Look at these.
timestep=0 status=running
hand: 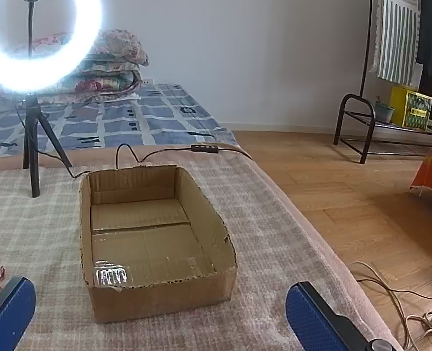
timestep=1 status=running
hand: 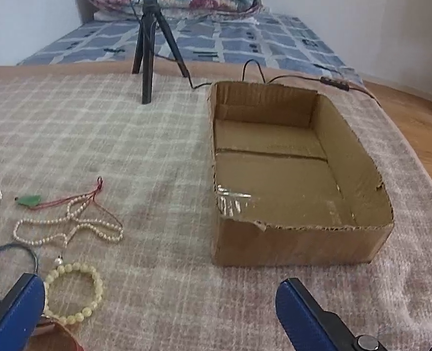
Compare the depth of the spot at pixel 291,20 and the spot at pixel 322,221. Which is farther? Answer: the spot at pixel 291,20
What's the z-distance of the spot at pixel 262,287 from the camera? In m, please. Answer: about 0.253 m
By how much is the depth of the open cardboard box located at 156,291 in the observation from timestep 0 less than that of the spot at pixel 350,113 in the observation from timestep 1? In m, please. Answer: 0.255 m
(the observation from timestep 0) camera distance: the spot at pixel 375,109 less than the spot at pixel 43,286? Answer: no
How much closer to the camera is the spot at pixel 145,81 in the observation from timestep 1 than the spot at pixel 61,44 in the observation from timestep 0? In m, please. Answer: 0.571 m
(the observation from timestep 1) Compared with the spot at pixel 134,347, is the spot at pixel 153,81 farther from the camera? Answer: yes
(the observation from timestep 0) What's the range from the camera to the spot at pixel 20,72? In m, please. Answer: about 0.457 m
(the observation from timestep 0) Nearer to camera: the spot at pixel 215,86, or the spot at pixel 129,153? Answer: the spot at pixel 129,153
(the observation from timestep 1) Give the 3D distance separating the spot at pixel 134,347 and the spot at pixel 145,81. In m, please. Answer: about 0.431 m
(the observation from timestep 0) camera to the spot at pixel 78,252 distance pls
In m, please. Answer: about 0.388 m
